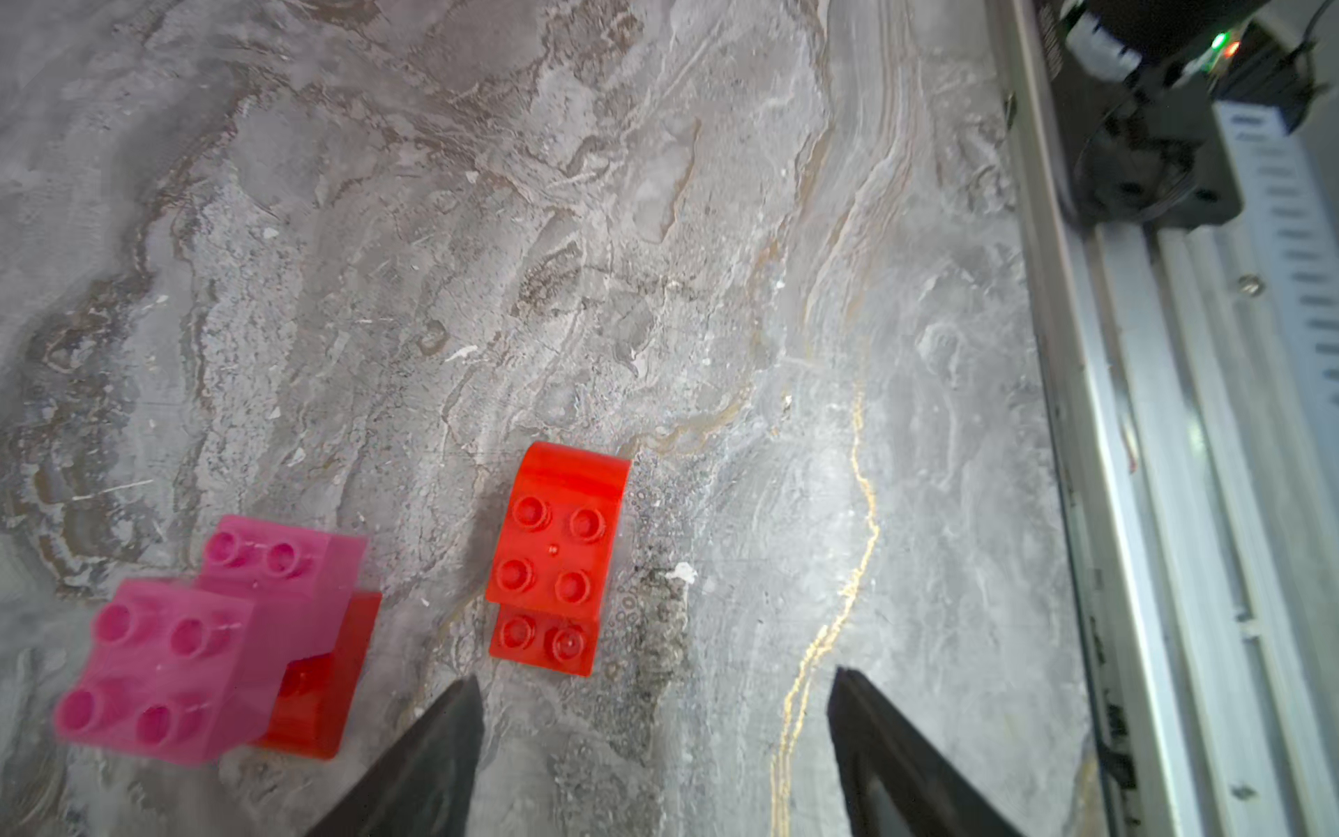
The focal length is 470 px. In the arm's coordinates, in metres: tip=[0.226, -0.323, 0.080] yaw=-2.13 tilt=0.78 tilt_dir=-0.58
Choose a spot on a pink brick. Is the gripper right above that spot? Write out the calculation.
Pink brick: pixel (286, 565)
Going straight down, the gripper lands at: (654, 652)
Offset right in the image ~ -0.099 m
Offset up in the image ~ 0.025 m
Image right, in the arm's axes = (cos(yaw), sin(yaw)) = (cos(-2.13), sin(-2.13)) = (-0.531, -0.848)
Image up, in the arm's axes = (-sin(yaw), cos(yaw)) = (0.848, -0.531)
Move = offset right * image right + offset up * image up = -0.099 * (-0.531, -0.848) + 0.025 * (0.848, -0.531) = (0.074, 0.071) m
Goal = tip + move = (0.226, -0.323) + (0.074, 0.071) = (0.300, -0.252) m
Distance to move = sqrt(0.074**2 + 0.071**2) = 0.103 m
Lined up (within 0.02 m)? 0.103 >= 0.02, so no
